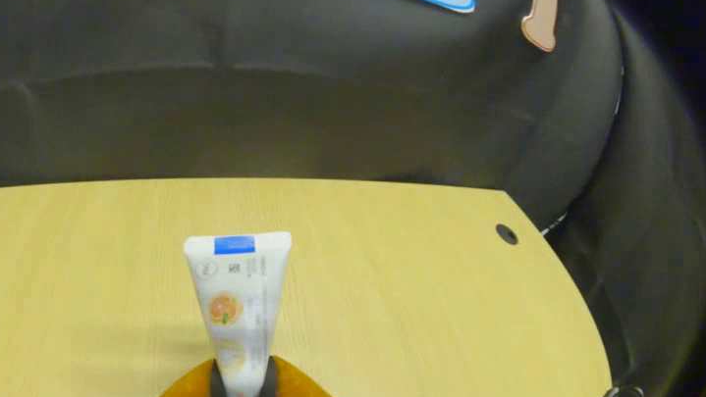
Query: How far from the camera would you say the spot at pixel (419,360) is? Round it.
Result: 31 centimetres
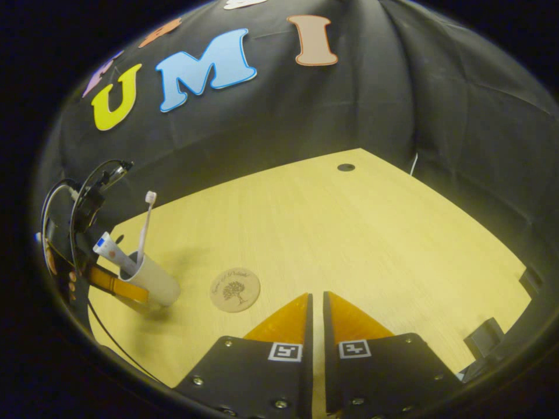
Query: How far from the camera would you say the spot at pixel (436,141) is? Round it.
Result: 41 centimetres
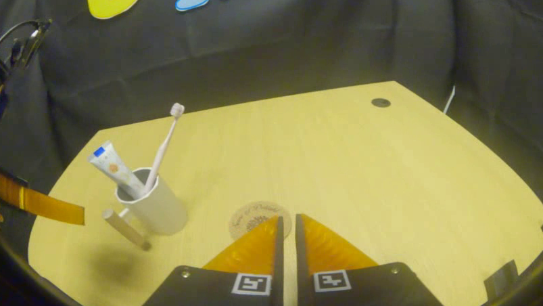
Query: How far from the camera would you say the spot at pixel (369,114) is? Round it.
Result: 49 centimetres
